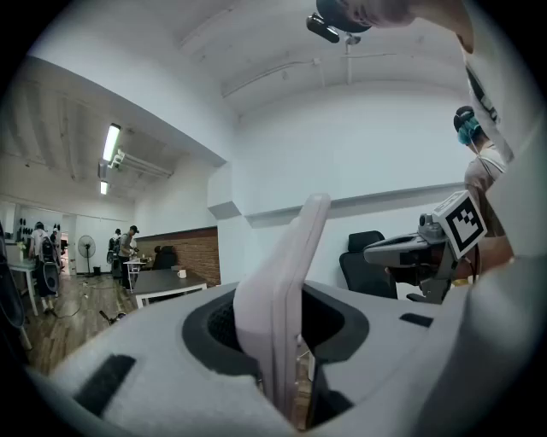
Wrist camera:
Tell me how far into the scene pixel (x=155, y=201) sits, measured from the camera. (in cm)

278.6

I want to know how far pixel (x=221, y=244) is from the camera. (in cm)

151.8

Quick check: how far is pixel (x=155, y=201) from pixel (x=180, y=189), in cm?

145.8

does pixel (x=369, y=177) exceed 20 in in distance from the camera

Yes

